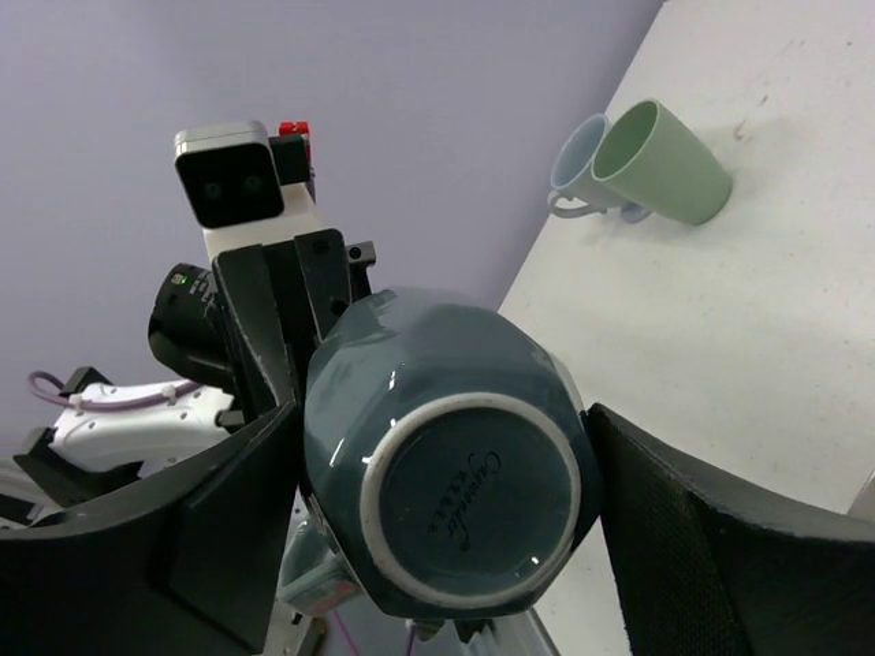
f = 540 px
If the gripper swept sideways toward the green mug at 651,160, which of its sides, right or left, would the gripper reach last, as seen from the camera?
right

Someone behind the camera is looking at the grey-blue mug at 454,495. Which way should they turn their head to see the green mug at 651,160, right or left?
right

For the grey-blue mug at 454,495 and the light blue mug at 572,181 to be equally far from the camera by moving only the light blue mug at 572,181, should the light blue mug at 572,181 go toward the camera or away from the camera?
toward the camera

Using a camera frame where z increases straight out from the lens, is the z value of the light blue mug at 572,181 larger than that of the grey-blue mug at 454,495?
yes

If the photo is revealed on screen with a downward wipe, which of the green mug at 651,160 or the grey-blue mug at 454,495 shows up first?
the green mug

